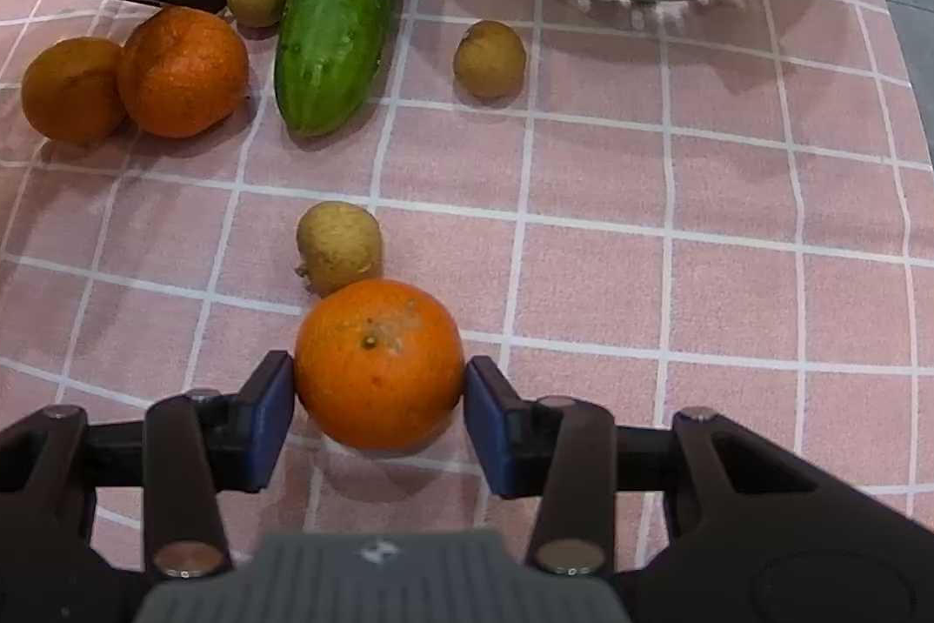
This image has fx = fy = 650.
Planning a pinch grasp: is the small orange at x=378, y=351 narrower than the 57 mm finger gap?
yep
